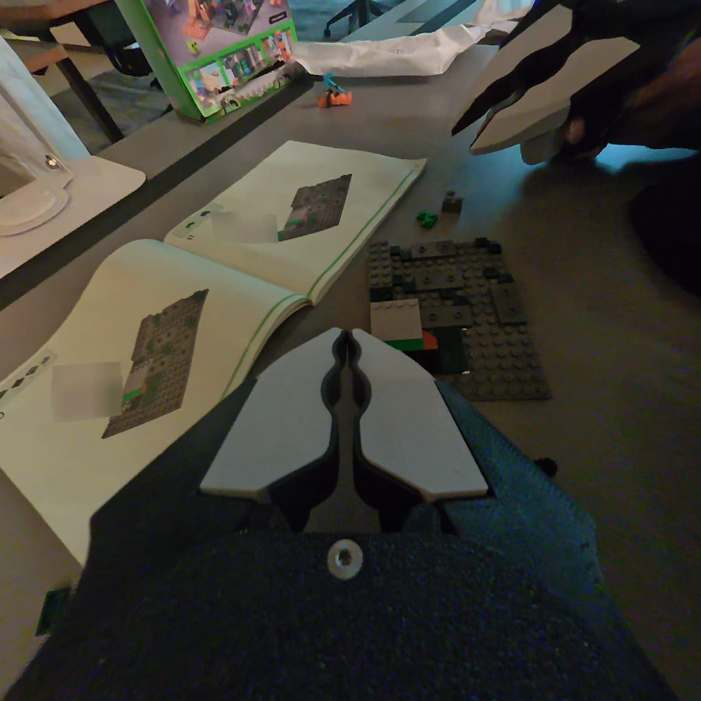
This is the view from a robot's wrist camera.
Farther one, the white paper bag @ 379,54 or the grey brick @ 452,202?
the white paper bag
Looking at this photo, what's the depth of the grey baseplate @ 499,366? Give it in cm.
17.5 cm
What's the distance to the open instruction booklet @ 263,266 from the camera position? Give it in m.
0.244 m
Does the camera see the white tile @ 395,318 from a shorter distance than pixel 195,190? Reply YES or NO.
YES
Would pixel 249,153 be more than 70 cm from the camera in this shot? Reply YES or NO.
NO
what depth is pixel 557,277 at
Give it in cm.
20.7 cm
